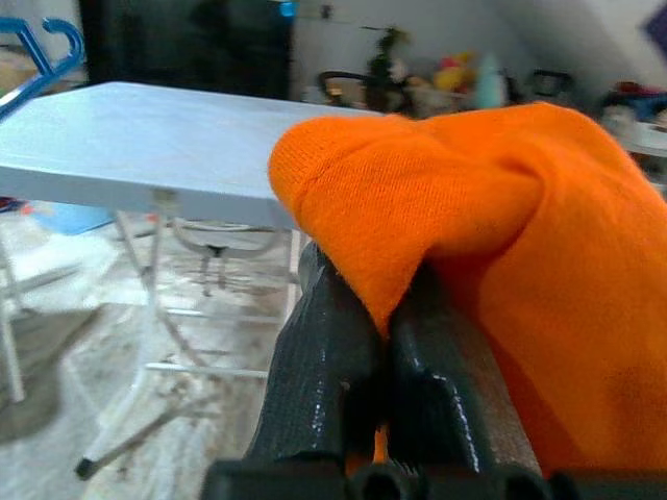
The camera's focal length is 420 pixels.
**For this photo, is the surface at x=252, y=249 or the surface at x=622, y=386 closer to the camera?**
the surface at x=622, y=386

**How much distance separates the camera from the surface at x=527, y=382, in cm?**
approximately 8.1 cm

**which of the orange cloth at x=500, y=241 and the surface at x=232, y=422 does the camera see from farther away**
the surface at x=232, y=422

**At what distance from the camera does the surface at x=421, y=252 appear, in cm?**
approximately 6.5 cm

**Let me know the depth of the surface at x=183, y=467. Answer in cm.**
approximately 91.7 cm

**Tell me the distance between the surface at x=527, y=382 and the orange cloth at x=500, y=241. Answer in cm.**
approximately 3.0 cm

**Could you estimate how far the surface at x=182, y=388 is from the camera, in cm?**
approximately 110.5 cm

